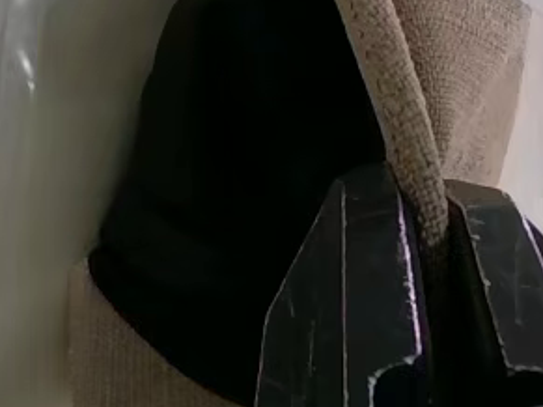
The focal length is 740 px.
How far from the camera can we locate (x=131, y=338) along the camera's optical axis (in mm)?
116

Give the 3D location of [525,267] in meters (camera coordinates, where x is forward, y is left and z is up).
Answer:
(0.070, -0.025, -0.006)

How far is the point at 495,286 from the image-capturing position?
6.8 cm

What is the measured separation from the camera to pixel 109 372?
11.6 centimetres

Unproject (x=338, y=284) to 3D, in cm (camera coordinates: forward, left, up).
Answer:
(6.9, -0.6, -0.8)

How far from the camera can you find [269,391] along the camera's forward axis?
0.208 feet

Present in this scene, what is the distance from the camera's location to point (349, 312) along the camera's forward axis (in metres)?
0.066

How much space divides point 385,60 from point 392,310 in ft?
0.113

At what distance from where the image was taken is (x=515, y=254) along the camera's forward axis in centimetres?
7.1

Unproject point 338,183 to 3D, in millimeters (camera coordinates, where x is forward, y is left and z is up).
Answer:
(85, -8, 2)

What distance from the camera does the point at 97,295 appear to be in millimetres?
119

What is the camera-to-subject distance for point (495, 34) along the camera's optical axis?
11.1cm

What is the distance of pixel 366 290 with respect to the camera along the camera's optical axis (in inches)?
2.67
